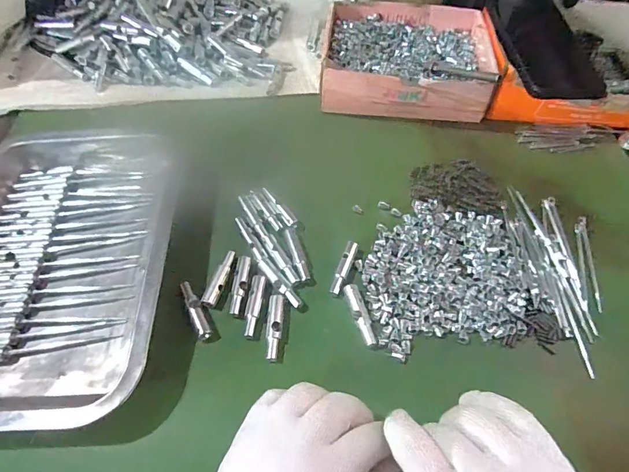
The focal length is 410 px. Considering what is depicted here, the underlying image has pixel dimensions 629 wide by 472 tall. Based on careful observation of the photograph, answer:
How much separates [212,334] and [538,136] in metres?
0.381

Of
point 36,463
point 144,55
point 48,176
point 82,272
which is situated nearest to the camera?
point 36,463

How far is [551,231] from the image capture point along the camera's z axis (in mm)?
368

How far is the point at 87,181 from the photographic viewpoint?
1.309 ft

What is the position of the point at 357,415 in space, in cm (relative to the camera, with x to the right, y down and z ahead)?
(2.7, 11.1, 25.5)

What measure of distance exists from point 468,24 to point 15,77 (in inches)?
21.18

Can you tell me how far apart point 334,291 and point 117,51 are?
0.391 m

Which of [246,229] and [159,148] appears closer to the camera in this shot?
[246,229]

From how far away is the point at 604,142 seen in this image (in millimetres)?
424

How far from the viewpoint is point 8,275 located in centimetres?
33.7

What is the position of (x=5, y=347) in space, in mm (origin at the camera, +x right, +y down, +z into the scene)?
(-230, 83, 305)

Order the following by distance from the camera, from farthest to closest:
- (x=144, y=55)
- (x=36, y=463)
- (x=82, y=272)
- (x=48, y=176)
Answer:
(x=144, y=55)
(x=48, y=176)
(x=82, y=272)
(x=36, y=463)

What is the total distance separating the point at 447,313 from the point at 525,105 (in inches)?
9.74

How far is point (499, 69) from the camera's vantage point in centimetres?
40.6

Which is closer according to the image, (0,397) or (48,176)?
(0,397)

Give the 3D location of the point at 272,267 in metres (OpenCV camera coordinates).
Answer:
(-0.036, 0.026, 0.345)

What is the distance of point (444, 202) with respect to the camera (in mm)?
384

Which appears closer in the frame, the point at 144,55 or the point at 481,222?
the point at 481,222

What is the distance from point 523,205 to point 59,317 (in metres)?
0.412

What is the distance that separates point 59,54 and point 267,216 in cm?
35.1

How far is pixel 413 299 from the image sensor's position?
0.332 metres

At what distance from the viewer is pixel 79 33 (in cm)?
50.2

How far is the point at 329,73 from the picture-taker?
41.0 centimetres
